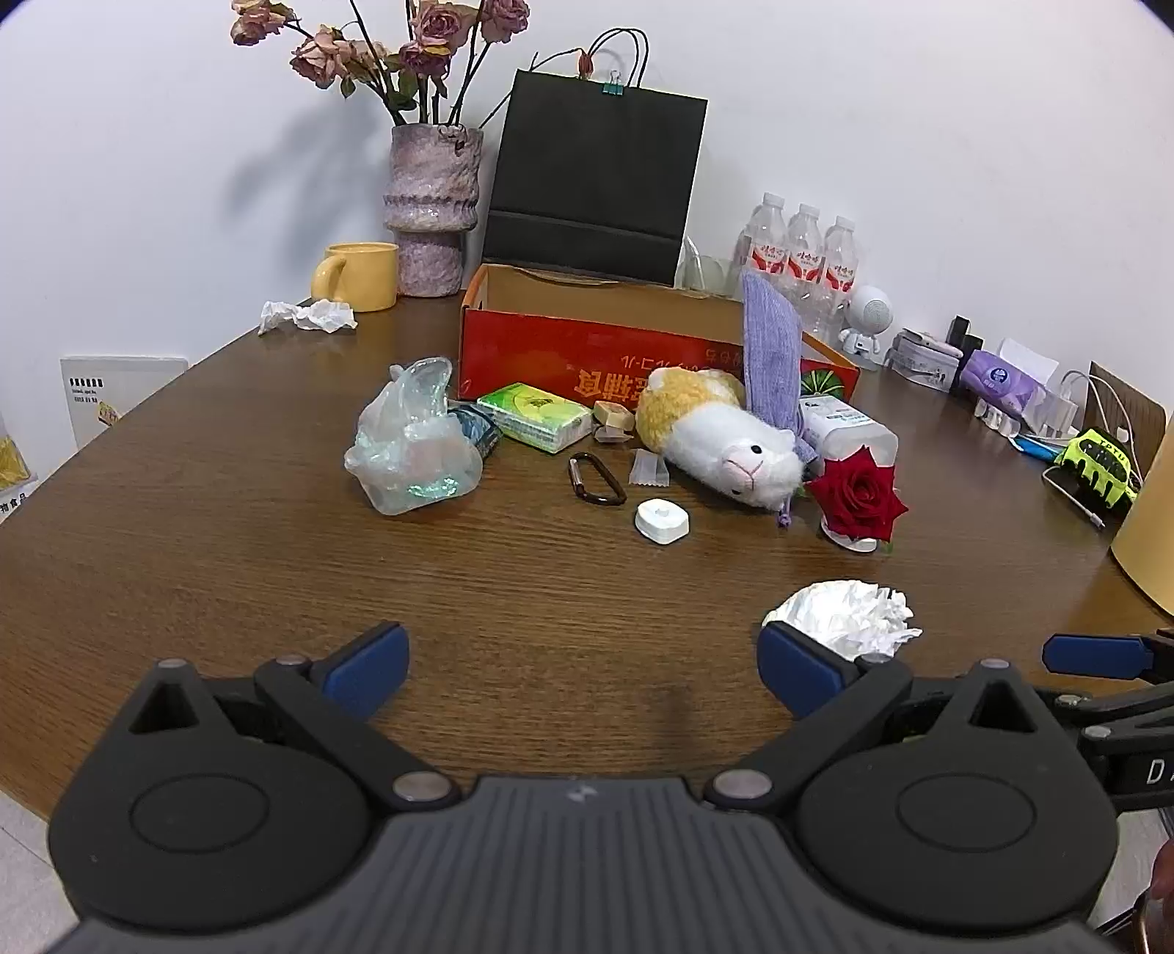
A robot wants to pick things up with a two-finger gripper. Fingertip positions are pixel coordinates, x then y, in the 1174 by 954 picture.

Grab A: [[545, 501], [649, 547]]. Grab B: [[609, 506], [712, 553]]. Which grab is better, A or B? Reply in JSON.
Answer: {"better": "B", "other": "misses"}

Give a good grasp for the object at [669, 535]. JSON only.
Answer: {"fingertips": [[621, 496], [699, 563]]}

